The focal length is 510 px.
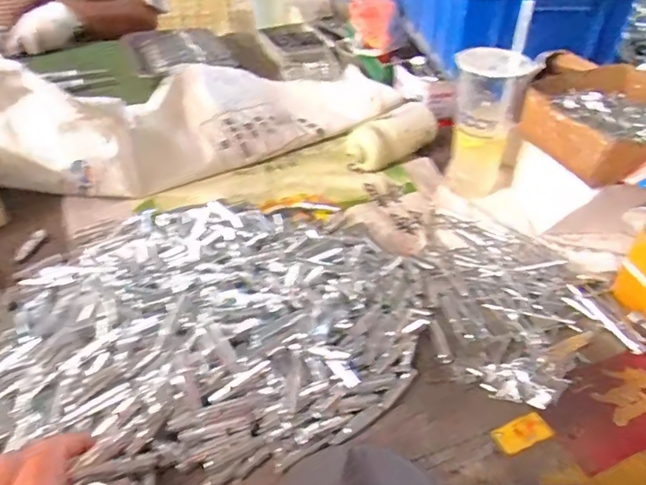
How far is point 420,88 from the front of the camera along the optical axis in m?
0.873

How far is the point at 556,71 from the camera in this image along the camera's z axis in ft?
2.411

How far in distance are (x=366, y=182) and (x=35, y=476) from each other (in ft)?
1.734

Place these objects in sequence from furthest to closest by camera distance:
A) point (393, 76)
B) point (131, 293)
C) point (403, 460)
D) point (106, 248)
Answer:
point (393, 76)
point (106, 248)
point (131, 293)
point (403, 460)

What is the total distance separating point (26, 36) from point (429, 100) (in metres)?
0.880

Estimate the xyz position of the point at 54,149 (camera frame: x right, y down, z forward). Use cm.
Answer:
(-32.2, -11.2, 65.8)

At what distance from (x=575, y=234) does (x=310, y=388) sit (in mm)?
408

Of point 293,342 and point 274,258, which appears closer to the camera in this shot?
point 293,342

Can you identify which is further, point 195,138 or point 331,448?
point 195,138

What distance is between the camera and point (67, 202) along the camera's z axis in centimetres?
71.6

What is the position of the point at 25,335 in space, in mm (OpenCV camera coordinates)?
(-270, 86, 494)

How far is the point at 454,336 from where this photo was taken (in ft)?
1.603

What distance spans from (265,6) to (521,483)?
115.3 cm

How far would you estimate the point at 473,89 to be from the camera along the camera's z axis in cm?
63.0

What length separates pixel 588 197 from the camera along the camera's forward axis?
589 millimetres

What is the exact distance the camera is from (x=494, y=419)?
41.6 cm

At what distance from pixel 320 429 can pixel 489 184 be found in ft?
1.543

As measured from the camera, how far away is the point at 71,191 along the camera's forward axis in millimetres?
712

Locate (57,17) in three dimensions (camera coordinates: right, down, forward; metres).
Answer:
(-0.573, -0.488, 1.197)

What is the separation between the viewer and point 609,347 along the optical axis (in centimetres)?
46.7

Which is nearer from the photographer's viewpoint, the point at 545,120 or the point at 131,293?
the point at 131,293

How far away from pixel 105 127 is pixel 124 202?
0.359ft

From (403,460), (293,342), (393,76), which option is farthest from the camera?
(393,76)
